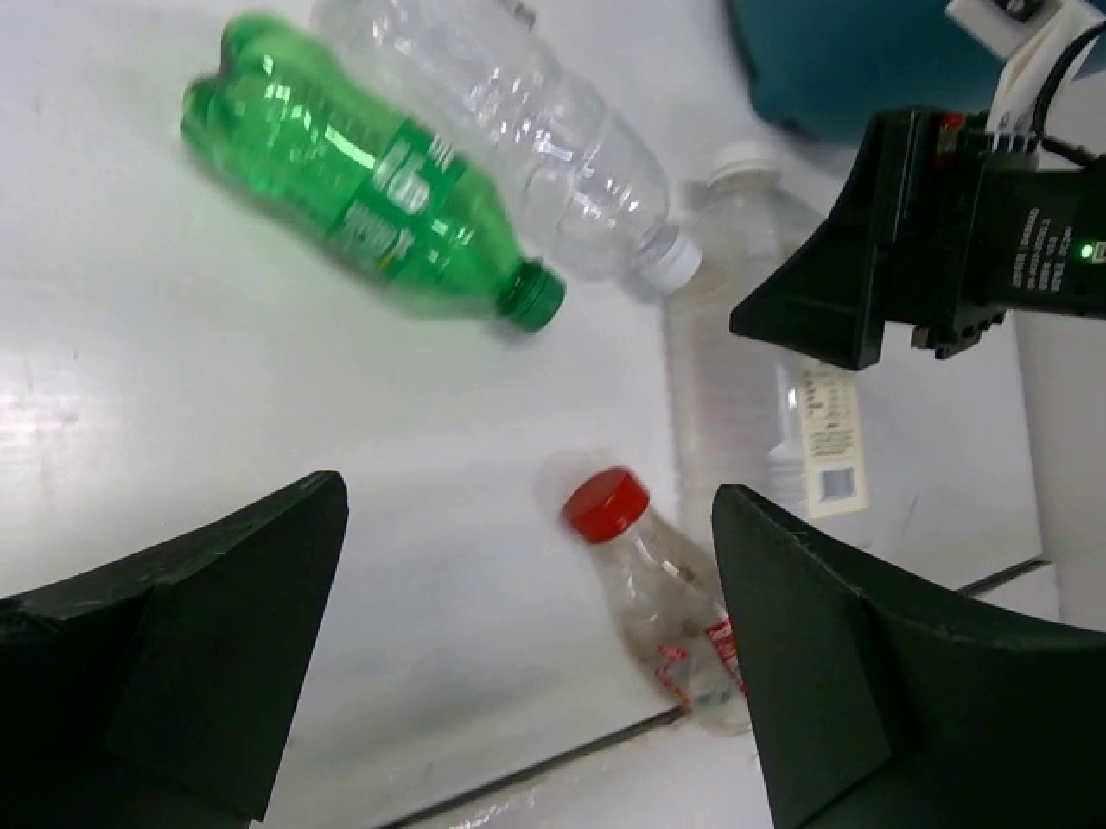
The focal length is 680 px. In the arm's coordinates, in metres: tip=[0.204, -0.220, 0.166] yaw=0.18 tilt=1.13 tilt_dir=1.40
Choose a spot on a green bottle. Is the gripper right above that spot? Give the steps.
Green bottle: pixel (374, 185)
Going straight down, the gripper lands at: (312, 500)
Offset right in the picture ≈ -0.001 m
Offset up in the picture ≈ 0.112 m
Picture right, in the arm's axes = (cos(yaw), sin(yaw)) = (cos(0.18), sin(0.18)) = (0.984, 0.179)
Picture up, in the arm's axes = (-sin(yaw), cos(yaw)) = (-0.179, 0.984)
Move = offset right × picture right + offset up × picture up = -0.001 × (0.984, 0.179) + 0.112 × (-0.179, 0.984) = (-0.021, 0.110) m
Target = tip + move = (0.204, -0.220) + (-0.021, 0.110) = (0.183, -0.110) m
Distance to move = √((-0.021)² + 0.110²) = 0.112 m
Lined up (within 0.02 m)? 0.112 ≥ 0.02, so no
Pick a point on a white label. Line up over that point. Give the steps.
White label: pixel (835, 470)
Going straight down, the gripper lands at: (312, 500)
Offset right in the picture ≈ 0.235 m
Offset up in the picture ≈ 0.018 m
Picture right, in the arm's axes = (cos(yaw), sin(yaw)) = (cos(0.18), sin(0.18)) = (0.984, 0.179)
Picture up, in the arm's axes = (-sin(yaw), cos(yaw)) = (-0.179, 0.984)
Move = offset right × picture right + offset up × picture up = 0.235 × (0.984, 0.179) + 0.018 × (-0.179, 0.984) = (0.228, 0.060) m
Target = tip + move = (0.204, -0.220) + (0.228, 0.060) = (0.432, -0.160) m
Distance to move = √(0.228² + 0.060²) = 0.236 m
Lined up to begin with (within 0.02 m)? 0.236 ≥ 0.02, so no
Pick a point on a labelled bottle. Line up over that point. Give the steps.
Labelled bottle: pixel (766, 418)
Going straight down, the gripper lands at: (312, 500)
Offset right in the picture ≈ 0.199 m
Offset up in the picture ≈ 0.043 m
Picture right, in the arm's axes = (cos(yaw), sin(yaw)) = (cos(0.18), sin(0.18)) = (0.984, 0.179)
Picture up, in the arm's axes = (-sin(yaw), cos(yaw)) = (-0.179, 0.984)
Move = offset right × picture right + offset up × picture up = 0.199 × (0.984, 0.179) + 0.043 × (-0.179, 0.984) = (0.188, 0.078) m
Target = tip + move = (0.204, -0.220) + (0.188, 0.078) = (0.392, -0.142) m
Distance to move = √(0.188² + 0.078²) = 0.204 m
Lined up to begin with (within 0.02 m)? 0.204 ≥ 0.02, so no
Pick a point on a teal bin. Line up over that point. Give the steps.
Teal bin: pixel (826, 64)
Going straight down, the gripper lands at: (312, 500)
Offset right in the picture ≈ 0.269 m
Offset up in the picture ≈ 0.265 m
Picture right, in the arm's axes = (cos(yaw), sin(yaw)) = (cos(0.18), sin(0.18)) = (0.984, 0.179)
Picture up, in the arm's axes = (-sin(yaw), cos(yaw)) = (-0.179, 0.984)
Move = offset right × picture right + offset up × picture up = 0.269 × (0.984, 0.179) + 0.265 × (-0.179, 0.984) = (0.217, 0.309) m
Target = tip + move = (0.204, -0.220) + (0.217, 0.309) = (0.421, 0.089) m
Distance to move = √(0.217² + 0.309²) = 0.378 m
Lined up to begin with (within 0.02 m)? 0.378 ≥ 0.02, so no
